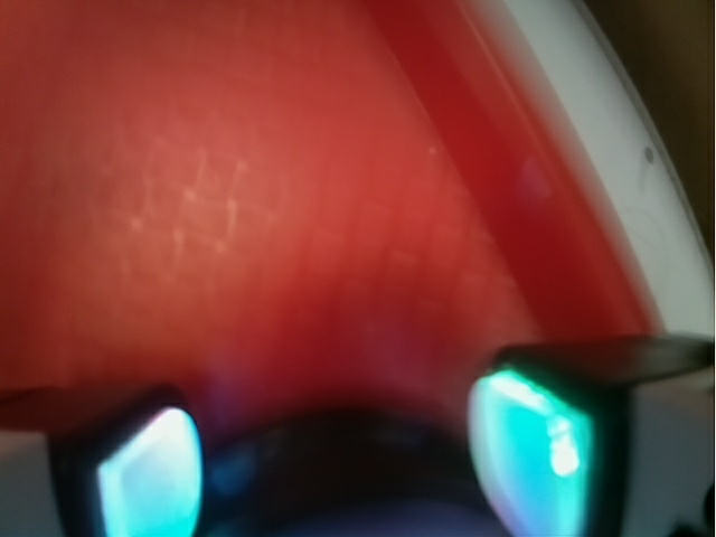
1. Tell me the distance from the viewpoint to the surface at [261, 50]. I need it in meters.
Approximately 0.09m.
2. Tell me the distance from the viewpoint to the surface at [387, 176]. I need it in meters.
Approximately 0.09m.
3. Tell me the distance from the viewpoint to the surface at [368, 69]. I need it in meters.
Approximately 0.09m.
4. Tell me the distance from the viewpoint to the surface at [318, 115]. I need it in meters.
Approximately 0.09m.
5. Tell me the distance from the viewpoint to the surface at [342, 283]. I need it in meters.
Approximately 0.09m.
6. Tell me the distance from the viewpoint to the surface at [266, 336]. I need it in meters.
Approximately 0.09m.
